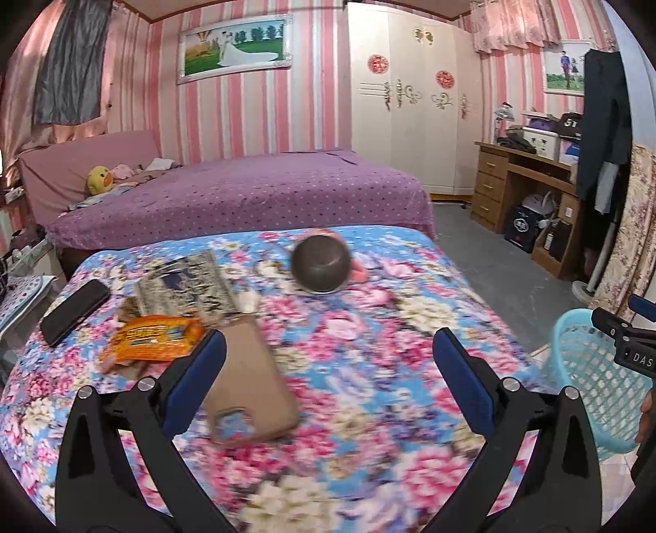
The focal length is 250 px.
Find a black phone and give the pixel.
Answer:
[76,306]

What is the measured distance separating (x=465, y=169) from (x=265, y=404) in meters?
2.944

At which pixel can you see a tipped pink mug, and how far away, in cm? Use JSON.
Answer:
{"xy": [324, 265], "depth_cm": 33.4}

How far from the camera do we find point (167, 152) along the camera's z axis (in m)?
2.368

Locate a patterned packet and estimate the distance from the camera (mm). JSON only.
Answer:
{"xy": [185, 283], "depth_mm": 267}

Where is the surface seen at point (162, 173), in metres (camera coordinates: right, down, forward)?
(-1.441, -0.762, 1.776)

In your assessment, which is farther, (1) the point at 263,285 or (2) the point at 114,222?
(2) the point at 114,222

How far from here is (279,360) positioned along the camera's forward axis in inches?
8.80

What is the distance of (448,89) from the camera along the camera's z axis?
6.471ft

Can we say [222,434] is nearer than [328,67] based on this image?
Yes

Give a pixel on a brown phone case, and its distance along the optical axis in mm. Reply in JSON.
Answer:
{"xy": [250, 390], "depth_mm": 190}

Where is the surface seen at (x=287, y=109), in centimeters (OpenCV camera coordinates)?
(-44.9, -167.9, 242.5)

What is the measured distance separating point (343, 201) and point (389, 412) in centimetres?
88.0

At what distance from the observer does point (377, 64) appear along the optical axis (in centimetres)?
180.3

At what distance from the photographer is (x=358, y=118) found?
6.697 feet

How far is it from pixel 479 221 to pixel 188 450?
7.905ft

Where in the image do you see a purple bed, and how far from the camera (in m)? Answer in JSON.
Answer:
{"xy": [246, 193], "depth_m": 0.940}

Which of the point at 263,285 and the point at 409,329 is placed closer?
the point at 409,329

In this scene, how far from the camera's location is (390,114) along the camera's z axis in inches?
81.04

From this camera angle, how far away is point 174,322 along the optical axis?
230 millimetres

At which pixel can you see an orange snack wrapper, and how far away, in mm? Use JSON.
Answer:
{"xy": [152, 336], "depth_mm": 205}

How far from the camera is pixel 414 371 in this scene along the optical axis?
0.680 ft

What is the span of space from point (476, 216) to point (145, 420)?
247.0 centimetres
